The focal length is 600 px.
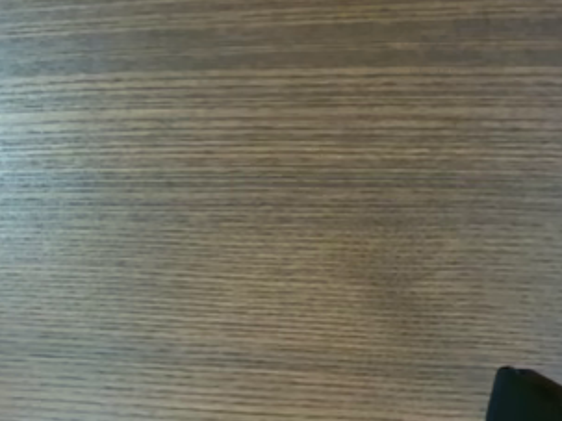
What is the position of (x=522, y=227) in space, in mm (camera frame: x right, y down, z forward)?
(73, 5, 195)

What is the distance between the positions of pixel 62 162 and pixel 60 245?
1.16 inches

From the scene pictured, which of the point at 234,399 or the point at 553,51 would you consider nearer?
the point at 553,51

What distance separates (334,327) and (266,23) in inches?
4.00

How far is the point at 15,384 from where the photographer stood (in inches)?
8.45

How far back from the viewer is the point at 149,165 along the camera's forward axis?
200 millimetres

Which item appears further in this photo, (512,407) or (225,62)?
(225,62)

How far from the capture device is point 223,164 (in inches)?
7.81

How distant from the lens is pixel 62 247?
0.206m

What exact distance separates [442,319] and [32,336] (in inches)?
5.56

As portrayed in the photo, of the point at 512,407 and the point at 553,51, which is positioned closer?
the point at 512,407

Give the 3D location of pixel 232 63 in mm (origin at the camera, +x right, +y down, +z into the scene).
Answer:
(-16, -48, 194)

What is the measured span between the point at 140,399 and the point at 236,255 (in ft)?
0.207

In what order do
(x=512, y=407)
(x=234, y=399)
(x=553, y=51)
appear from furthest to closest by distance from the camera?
(x=234, y=399), (x=553, y=51), (x=512, y=407)

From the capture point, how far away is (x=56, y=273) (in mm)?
208

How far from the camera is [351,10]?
189 millimetres

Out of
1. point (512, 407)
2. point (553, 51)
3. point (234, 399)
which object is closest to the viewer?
point (512, 407)

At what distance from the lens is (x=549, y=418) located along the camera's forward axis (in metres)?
0.086

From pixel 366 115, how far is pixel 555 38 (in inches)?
2.35

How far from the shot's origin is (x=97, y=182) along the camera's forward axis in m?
0.202

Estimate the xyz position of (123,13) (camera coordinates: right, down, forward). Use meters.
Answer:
(-0.053, -0.066, 0.194)

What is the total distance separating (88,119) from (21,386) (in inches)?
3.98

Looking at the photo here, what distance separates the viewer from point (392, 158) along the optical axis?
7.66 inches
